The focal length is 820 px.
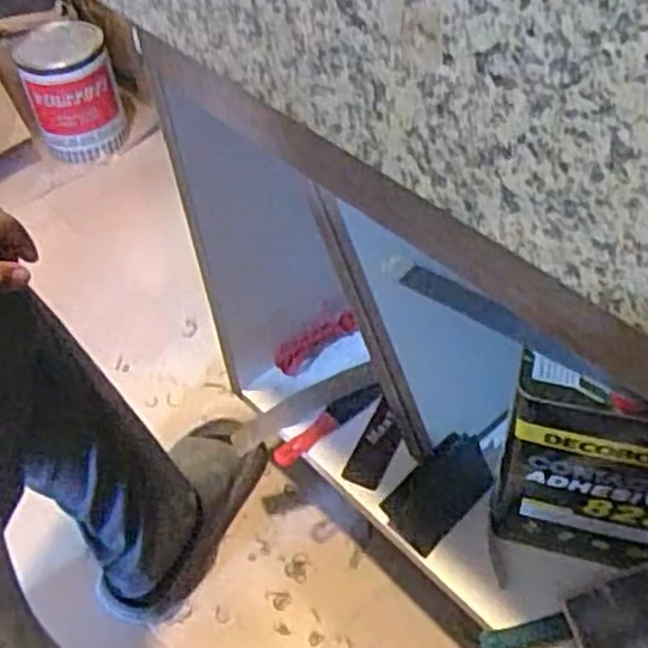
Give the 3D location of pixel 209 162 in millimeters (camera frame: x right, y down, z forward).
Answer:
(-105, -149, 753)

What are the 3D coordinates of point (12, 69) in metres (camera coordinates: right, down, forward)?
(-0.564, -0.459, 1.483)

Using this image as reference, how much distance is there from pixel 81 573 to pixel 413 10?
86.8cm

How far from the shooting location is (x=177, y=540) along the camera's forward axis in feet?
3.092

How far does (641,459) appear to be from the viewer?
2.107ft

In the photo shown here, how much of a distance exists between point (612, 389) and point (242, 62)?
36.3 cm

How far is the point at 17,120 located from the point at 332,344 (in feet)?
2.934

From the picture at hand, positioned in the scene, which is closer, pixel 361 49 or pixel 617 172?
pixel 617 172

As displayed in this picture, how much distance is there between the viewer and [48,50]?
1.517m

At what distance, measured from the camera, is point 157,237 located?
5.162 feet

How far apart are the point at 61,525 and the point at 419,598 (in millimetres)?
455

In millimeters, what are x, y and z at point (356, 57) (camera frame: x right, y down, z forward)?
(16, -127, 395)

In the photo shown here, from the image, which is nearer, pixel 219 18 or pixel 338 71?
pixel 338 71

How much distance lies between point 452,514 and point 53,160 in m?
1.123

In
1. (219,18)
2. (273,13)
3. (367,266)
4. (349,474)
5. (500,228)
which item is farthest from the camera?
(349,474)

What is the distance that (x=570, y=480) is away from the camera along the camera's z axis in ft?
2.280

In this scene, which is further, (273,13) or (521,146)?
(273,13)

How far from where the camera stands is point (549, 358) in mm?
645

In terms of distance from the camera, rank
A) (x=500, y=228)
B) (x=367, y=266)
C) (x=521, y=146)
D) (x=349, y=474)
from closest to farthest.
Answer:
(x=521, y=146), (x=500, y=228), (x=367, y=266), (x=349, y=474)

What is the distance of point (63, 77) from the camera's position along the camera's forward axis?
1500 millimetres

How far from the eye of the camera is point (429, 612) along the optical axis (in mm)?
934

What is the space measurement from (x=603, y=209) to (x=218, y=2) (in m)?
0.256

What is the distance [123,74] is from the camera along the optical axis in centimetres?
170.5
